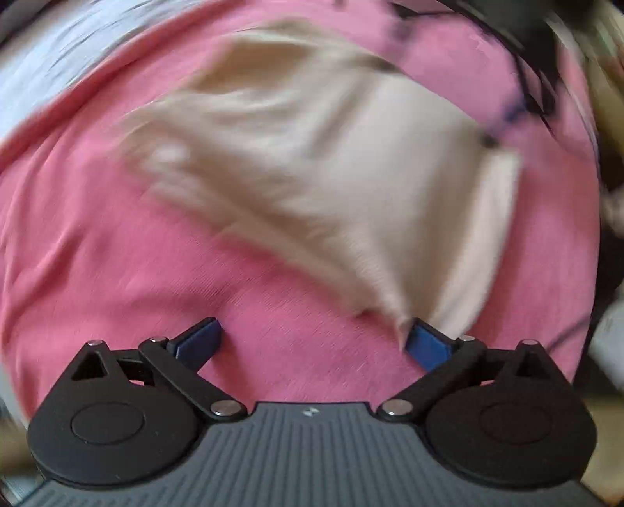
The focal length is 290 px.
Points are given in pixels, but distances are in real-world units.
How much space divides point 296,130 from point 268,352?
137mm

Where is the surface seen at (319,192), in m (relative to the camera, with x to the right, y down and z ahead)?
(0.004, -0.036, 0.164)

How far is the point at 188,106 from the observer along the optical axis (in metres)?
0.179

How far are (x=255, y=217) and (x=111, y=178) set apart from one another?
11.4 cm

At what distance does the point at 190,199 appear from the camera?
0.161 metres

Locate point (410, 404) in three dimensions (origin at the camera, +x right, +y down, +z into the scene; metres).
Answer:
(0.024, 0.036, 0.061)

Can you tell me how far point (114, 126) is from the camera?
174mm

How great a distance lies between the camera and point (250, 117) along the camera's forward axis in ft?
0.595

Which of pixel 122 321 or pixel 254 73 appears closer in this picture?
pixel 122 321

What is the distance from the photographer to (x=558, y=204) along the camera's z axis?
218 millimetres

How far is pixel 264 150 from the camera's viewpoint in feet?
0.564

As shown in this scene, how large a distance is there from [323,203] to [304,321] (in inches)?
2.57

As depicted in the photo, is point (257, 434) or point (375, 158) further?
point (375, 158)

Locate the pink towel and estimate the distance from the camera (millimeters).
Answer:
(97,272), 143 millimeters

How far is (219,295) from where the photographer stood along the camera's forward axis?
15.0 centimetres

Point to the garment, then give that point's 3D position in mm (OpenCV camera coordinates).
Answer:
[312, 164], at (0, -54, 170)

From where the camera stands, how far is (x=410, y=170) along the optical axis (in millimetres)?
165

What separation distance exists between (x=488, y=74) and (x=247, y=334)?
0.395 m
